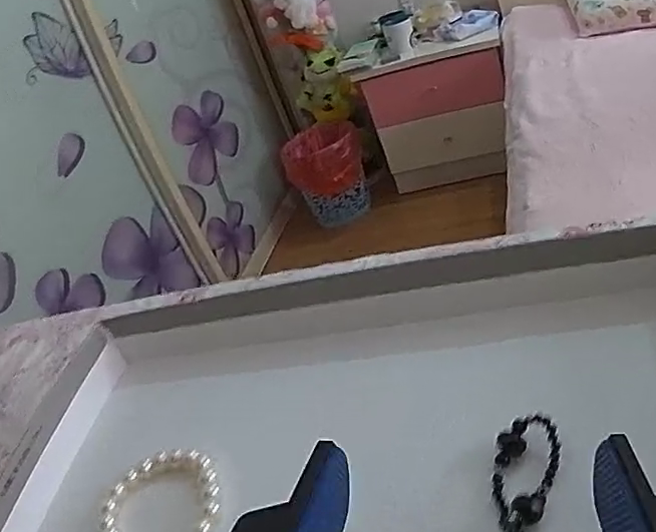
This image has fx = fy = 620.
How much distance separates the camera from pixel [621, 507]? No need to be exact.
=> 0.09 m
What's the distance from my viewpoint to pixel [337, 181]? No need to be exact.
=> 1.97 m
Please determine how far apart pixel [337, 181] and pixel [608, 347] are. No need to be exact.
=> 1.76 m
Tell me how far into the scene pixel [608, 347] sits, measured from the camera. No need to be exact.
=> 0.23 m
